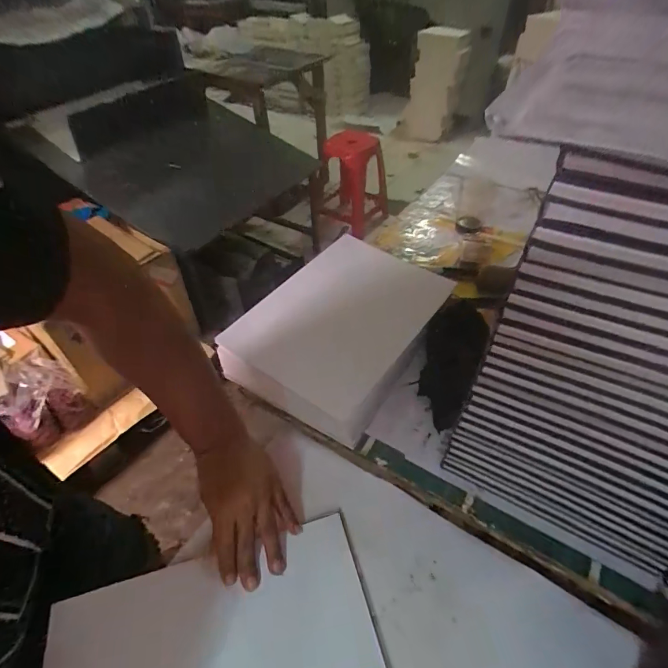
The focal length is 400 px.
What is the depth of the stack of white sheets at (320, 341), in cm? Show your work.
Opposite edges: (375, 247), (276, 408)
Physical size ~ 26.2 cm
Apparent size = sqrt((375 - 276)**2 + (408 - 247)**2) = 189 px
Distance = focal length * physical size / apparent size = 400 * 26.2 / 189 = 55.4 cm
